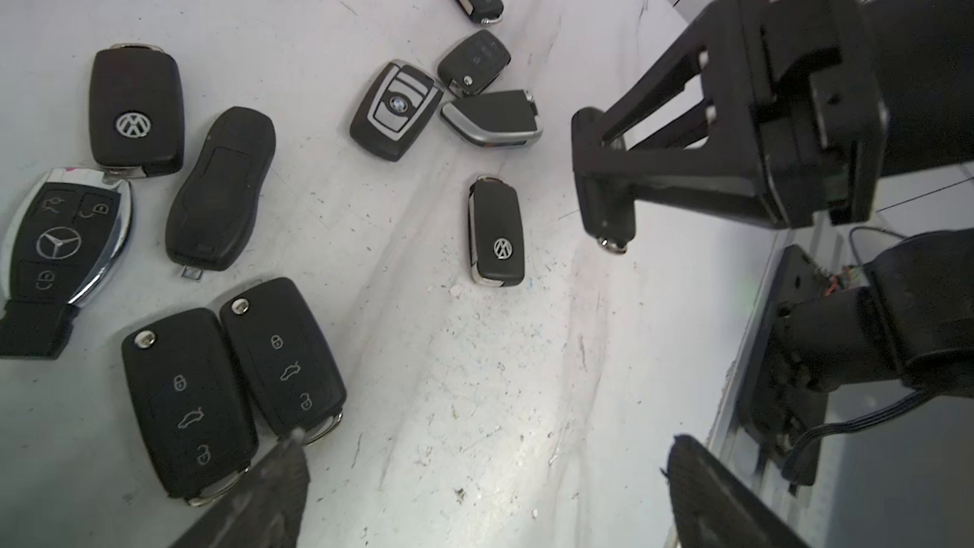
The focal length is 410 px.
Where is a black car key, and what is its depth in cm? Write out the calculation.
Position in the image: (188, 399)
Endpoints: (162, 319), (215, 483)
Apparent size = √((215 − 162)² + (483 − 319)²) = 172 px
Real size ≈ 6.3 cm
Depth = focal length × real size / apparent size = 410 × 6.3 / 172 = 15.0 cm
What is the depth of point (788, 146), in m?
0.127
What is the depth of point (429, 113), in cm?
25.9
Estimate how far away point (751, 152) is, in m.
0.128
